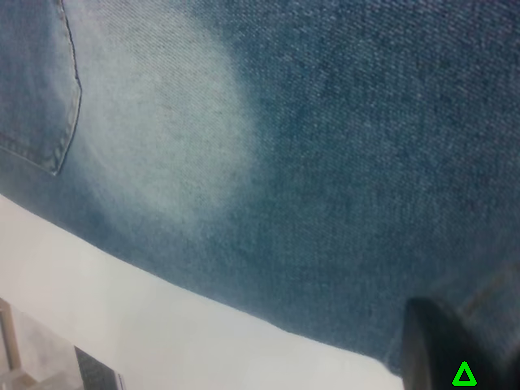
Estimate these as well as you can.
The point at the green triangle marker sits ninety millimetres from the camera.
